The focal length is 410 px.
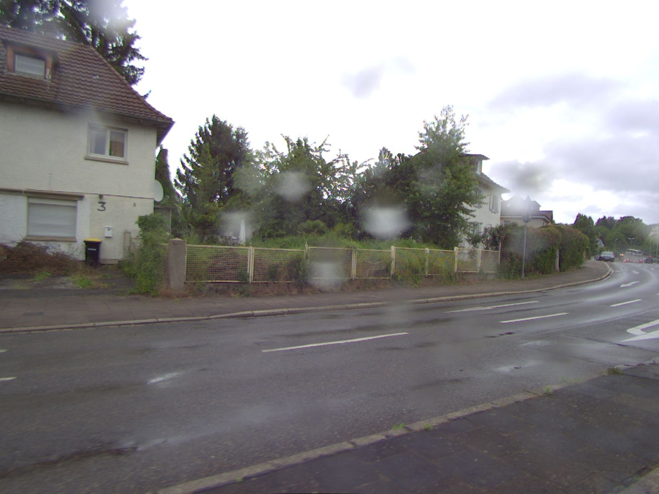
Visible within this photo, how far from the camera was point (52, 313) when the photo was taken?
7997 mm

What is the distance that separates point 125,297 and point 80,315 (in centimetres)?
194

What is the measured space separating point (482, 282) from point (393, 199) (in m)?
7.11

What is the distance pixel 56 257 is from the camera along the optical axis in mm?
14168

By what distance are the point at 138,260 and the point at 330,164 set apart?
22965 millimetres

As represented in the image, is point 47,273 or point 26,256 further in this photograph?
point 26,256

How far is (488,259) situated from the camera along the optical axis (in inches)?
789

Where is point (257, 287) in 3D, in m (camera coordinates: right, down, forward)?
(-2.21, 1.17, 12.29)

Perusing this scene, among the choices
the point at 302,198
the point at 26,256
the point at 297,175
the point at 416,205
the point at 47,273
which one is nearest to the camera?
the point at 47,273

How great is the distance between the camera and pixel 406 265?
16083 mm

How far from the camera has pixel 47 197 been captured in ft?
48.1

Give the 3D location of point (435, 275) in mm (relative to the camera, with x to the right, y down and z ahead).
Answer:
(4432, 1138, 17051)

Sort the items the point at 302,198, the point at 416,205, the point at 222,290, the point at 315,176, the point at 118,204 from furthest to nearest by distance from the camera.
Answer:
the point at 302,198
the point at 315,176
the point at 416,205
the point at 118,204
the point at 222,290

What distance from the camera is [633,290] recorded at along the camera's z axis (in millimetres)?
5160

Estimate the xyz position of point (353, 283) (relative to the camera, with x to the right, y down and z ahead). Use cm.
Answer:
(84, 124, 1432)

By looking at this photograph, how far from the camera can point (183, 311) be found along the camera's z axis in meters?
8.91

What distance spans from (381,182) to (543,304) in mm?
11433

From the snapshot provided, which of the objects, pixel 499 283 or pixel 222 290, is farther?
pixel 499 283

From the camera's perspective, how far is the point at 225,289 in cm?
1177

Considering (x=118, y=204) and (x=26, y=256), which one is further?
(x=118, y=204)

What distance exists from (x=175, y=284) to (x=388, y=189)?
13.6m

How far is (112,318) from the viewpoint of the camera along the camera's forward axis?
801cm

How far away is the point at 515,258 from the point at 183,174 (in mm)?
38011
